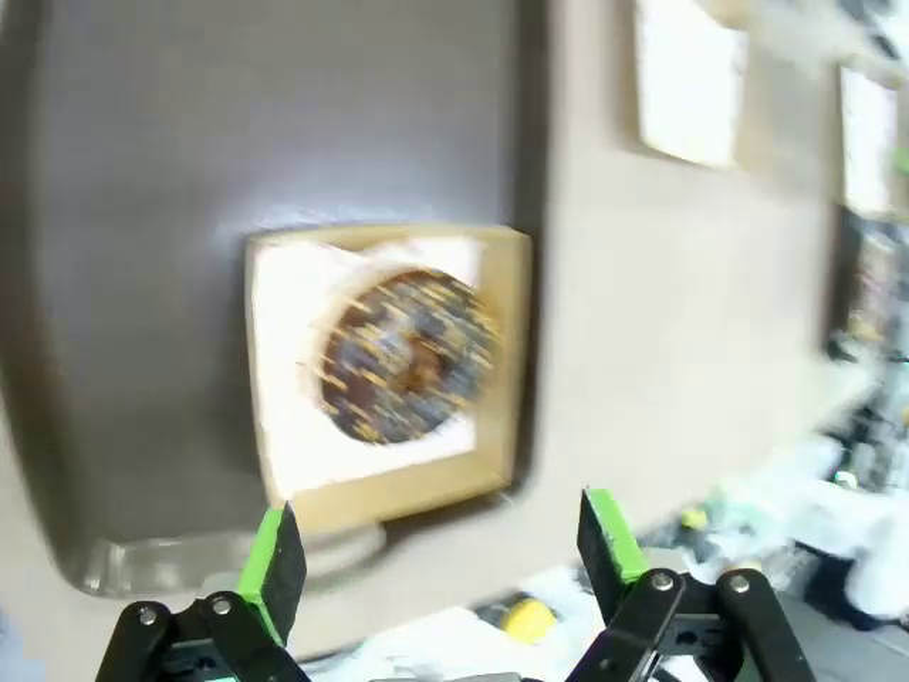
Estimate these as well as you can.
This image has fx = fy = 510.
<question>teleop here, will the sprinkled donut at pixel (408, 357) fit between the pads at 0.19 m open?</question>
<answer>Yes</answer>
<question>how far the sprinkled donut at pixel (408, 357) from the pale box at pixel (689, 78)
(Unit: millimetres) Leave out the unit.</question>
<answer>309</answer>
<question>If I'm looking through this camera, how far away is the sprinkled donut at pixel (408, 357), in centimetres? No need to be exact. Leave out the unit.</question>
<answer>24</answer>
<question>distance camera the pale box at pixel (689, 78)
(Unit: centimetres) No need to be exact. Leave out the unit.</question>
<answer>33</answer>
